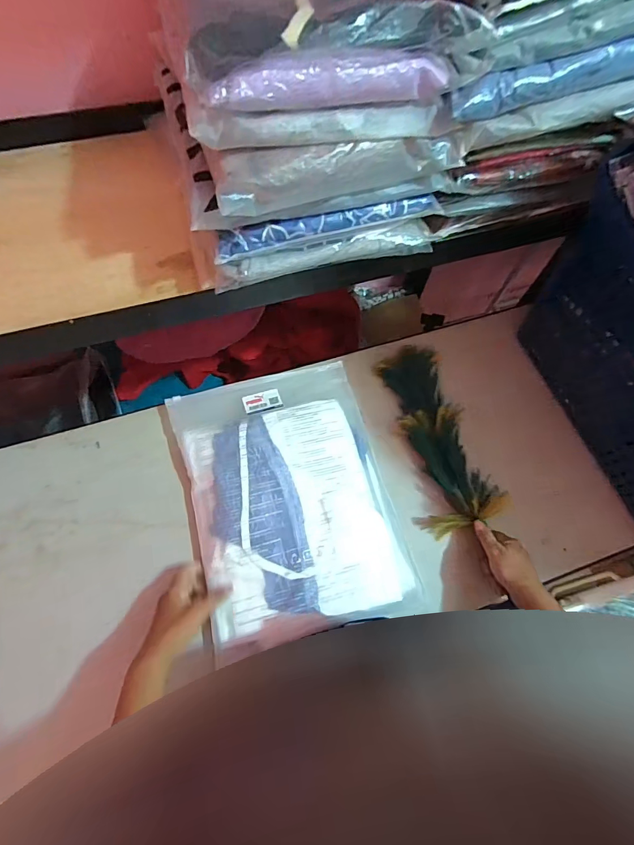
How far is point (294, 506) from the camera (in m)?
0.573
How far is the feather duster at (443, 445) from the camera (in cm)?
63.7
